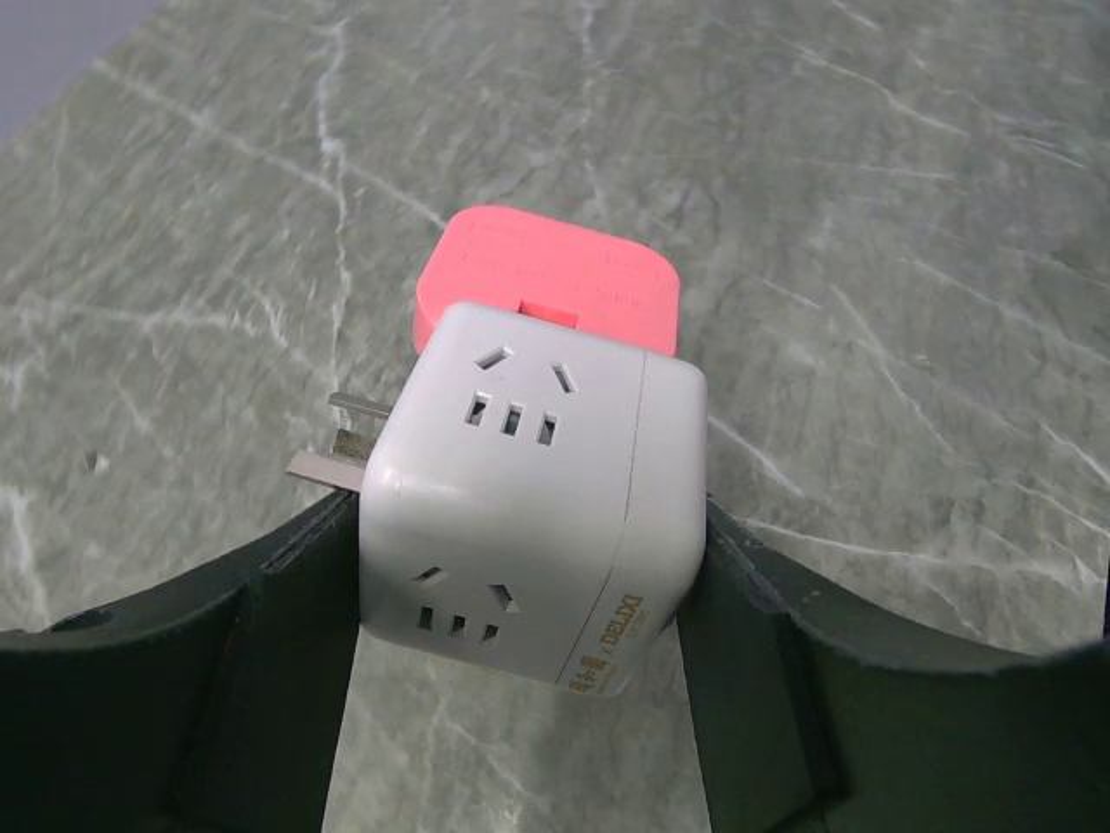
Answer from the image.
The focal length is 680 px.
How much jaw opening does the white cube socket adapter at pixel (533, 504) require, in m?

0.056

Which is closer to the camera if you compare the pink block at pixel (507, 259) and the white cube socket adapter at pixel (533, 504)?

white cube socket adapter

